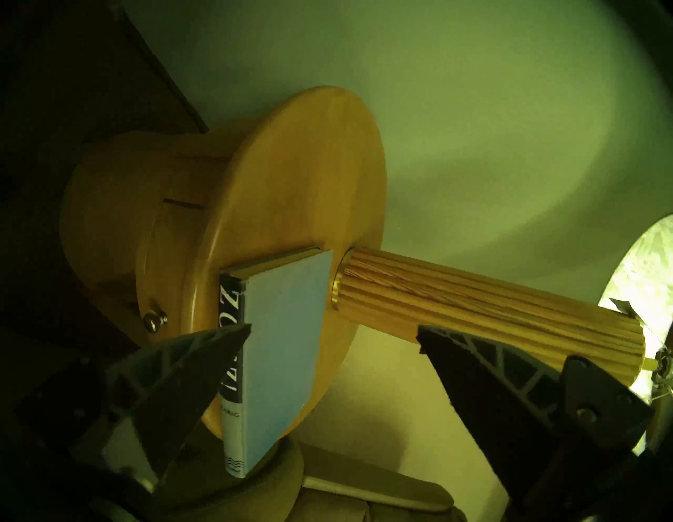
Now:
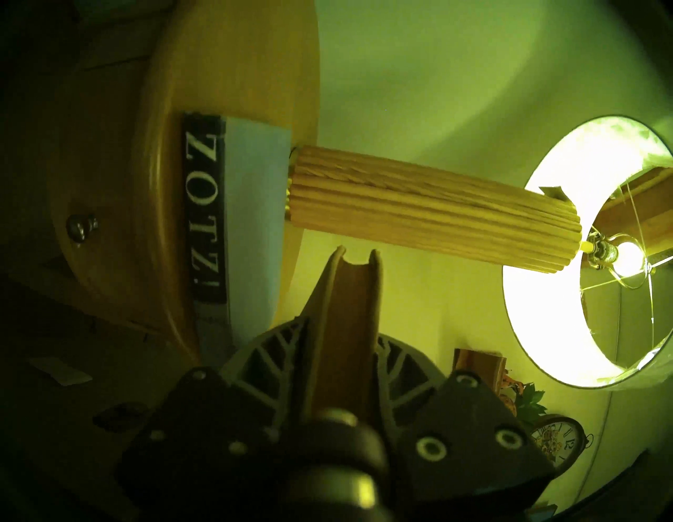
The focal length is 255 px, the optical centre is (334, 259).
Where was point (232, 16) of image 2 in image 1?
[268, 179]
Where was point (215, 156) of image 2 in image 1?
[238, 306]
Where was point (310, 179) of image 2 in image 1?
[357, 281]
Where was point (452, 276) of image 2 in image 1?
hidden
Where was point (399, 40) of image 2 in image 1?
[466, 136]
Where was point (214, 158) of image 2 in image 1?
[236, 307]
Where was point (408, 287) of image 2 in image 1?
hidden
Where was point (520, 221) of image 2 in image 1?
[574, 345]
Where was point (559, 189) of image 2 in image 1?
[627, 303]
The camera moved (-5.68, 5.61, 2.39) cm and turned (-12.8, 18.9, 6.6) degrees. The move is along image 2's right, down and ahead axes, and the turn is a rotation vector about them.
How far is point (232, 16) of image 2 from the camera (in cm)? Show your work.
In image 1: (268, 179)
Lens distortion: too large to triangulate
Estimated depth ~ 12.6 cm
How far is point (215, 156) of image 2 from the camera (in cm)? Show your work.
In image 1: (238, 306)
Lens distortion: small
Corrected for the turn = (238, 306) rotated by (12.8, -18.9, -6.6) degrees = (132, 270)
Shift in y = 270 - 156 = 114 px
Pixels from centre = 270 - 259 = 11 px
Depth = (focal length * move down - pixels from centre * move ahead) / shift = (255 * 5.61 - 11 * 2.39) / 114 = (1430.55 - 26.29) / 114 = 1404.26 / 114 = 12.3 cm
